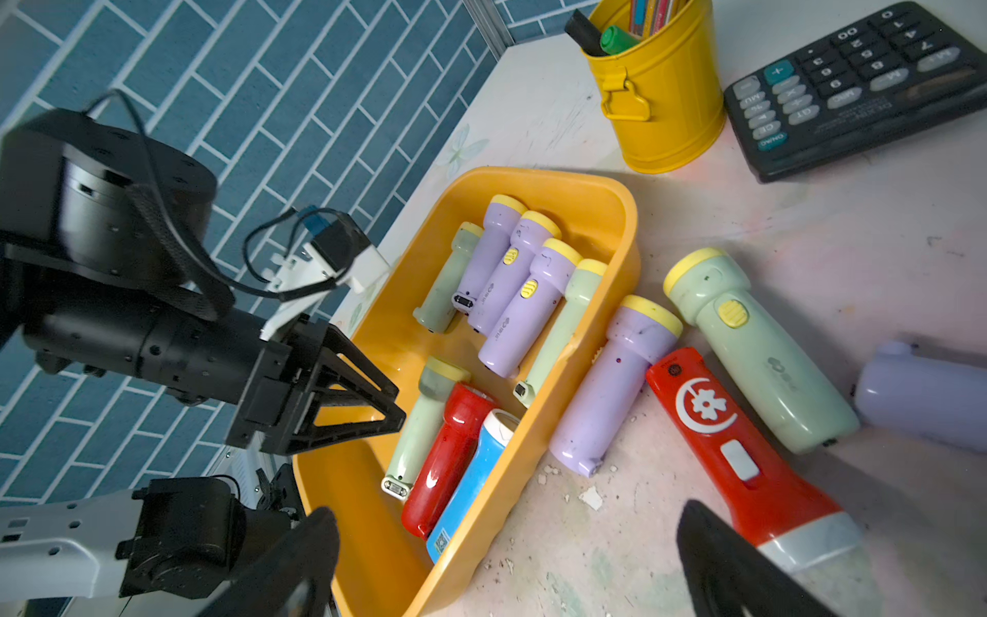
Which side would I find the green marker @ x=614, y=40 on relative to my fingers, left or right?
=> right
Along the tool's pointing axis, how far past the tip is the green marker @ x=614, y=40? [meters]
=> about 0.236 meters
